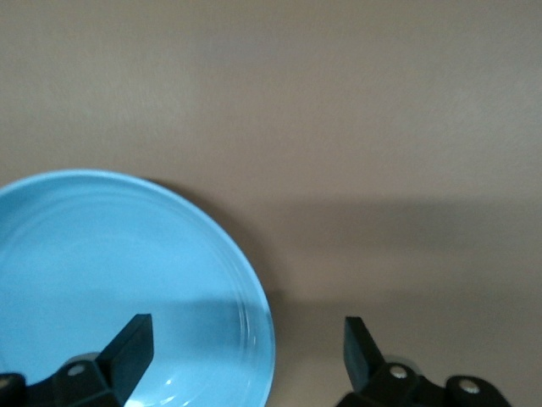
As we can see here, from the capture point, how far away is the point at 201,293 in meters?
0.200

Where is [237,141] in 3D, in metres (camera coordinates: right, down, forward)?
(-0.021, -0.037, 0.191)

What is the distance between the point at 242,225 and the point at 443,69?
0.146 meters

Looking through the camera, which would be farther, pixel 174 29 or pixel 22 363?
pixel 22 363

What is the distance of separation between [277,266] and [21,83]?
0.184 metres

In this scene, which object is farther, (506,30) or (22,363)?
(22,363)

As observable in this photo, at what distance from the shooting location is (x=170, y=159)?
19.3cm

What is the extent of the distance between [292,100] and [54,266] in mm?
175

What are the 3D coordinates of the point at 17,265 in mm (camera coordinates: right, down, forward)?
(-157, 37, 199)

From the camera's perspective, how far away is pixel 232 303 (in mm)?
199

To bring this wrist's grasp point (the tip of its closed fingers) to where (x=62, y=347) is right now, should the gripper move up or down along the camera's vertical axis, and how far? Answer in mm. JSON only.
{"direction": "down", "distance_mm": 31}

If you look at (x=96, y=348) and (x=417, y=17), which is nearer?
(x=417, y=17)

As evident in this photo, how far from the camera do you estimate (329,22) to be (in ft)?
0.595

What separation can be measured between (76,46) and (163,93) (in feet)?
0.181

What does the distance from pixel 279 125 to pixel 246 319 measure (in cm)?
11.7

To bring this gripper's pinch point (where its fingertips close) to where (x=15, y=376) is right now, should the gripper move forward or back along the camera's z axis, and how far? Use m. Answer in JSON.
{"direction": "back", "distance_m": 0.063}

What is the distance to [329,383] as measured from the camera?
212 millimetres

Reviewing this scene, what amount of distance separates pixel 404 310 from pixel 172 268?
0.480ft

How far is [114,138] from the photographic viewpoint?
0.192 metres

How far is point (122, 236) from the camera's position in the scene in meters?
0.196

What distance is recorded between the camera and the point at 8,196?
17.2 centimetres

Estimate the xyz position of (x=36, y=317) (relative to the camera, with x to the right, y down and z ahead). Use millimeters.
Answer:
(-149, 71, 204)

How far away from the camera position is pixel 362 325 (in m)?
0.136

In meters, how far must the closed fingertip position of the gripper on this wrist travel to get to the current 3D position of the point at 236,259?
0.040

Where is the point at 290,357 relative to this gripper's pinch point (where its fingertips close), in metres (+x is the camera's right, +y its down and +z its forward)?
(0.022, 0.038, 0.046)
